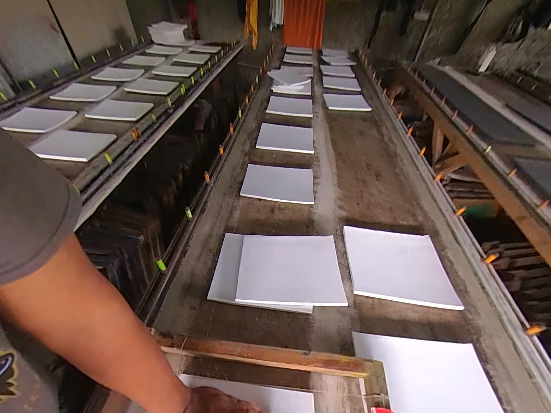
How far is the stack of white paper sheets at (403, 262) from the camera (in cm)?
69.6
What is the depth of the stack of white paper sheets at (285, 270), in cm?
65.8
